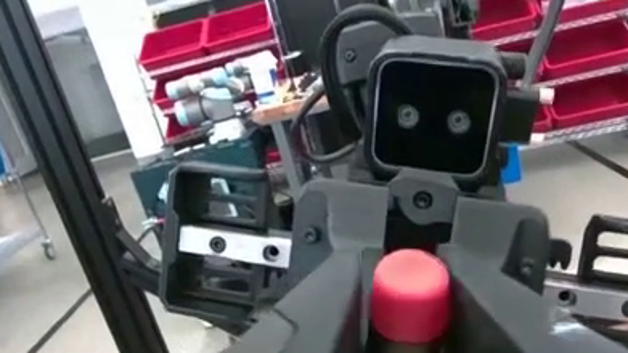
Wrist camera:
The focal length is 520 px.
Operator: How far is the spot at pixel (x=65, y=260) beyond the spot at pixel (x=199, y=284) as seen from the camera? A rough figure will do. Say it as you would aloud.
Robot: Three hundred eighty-seven centimetres
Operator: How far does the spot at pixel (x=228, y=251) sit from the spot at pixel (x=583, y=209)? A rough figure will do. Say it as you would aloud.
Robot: Two hundred eighty-six centimetres
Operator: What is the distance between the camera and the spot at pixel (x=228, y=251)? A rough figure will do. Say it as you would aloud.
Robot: Nineteen centimetres
